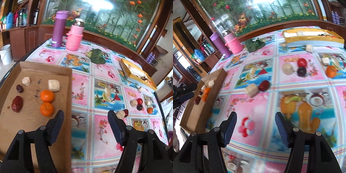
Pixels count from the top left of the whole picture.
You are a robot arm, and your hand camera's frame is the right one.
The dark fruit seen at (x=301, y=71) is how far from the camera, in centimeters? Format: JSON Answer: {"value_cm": 17.5}
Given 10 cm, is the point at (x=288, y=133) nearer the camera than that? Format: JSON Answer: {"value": true}
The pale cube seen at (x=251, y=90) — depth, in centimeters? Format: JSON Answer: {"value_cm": 18.9}
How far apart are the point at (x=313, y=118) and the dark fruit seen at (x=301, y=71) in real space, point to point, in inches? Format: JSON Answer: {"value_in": 4.4}
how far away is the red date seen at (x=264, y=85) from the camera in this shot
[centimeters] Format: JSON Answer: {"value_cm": 19.3}
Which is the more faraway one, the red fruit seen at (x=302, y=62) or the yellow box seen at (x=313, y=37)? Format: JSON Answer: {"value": "yellow box"}
